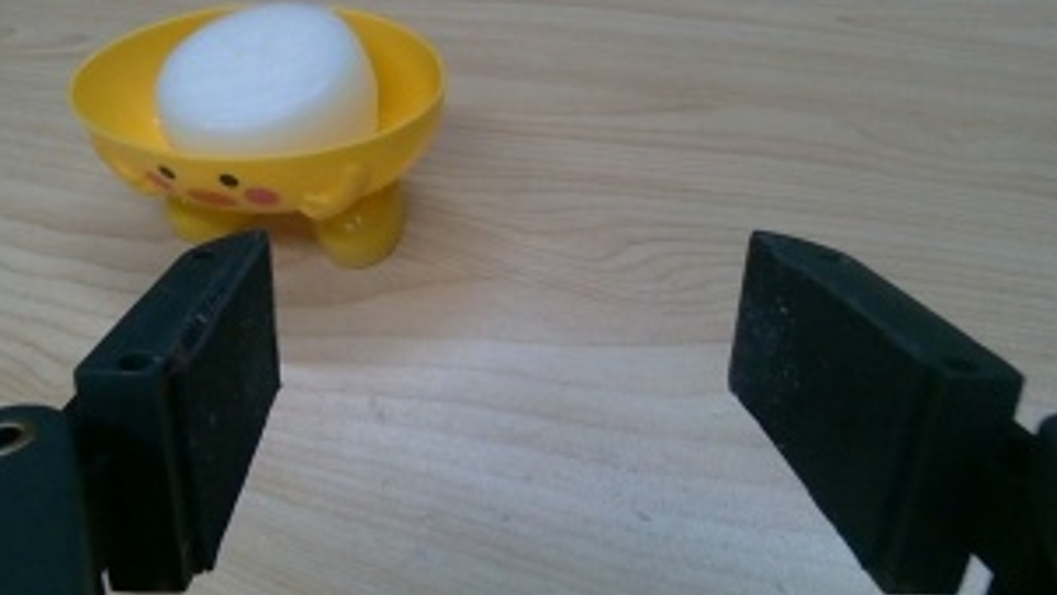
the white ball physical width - 6.3 cm
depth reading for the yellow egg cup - 21.6 cm
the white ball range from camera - 21.7 cm
